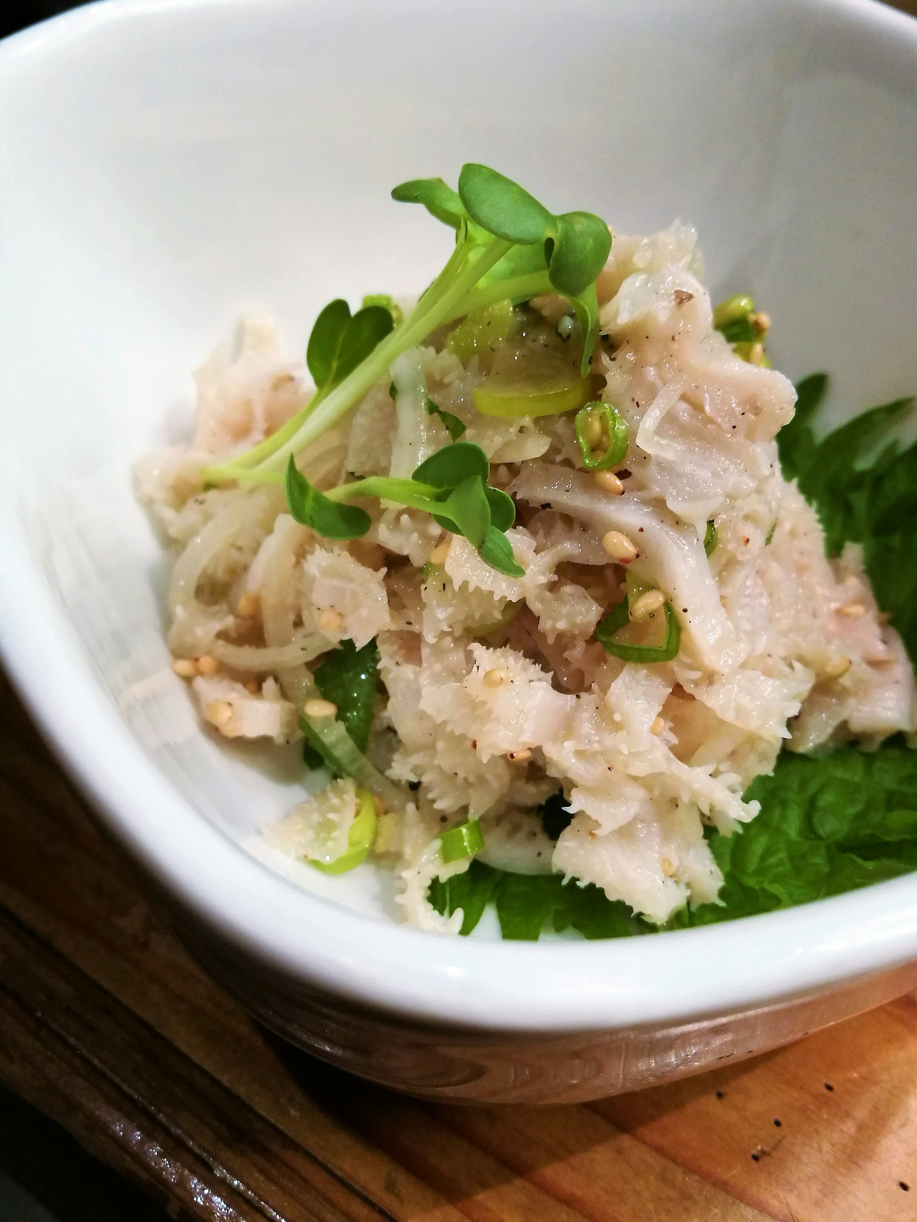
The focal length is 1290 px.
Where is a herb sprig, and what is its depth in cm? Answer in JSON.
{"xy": [461, 288], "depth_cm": 12.6}
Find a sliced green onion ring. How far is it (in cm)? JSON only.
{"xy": [637, 650], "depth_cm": 12.5}
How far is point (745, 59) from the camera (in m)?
0.166
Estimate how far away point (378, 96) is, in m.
0.164
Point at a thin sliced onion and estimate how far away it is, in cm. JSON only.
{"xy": [210, 546], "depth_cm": 14.0}
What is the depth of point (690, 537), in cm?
12.6
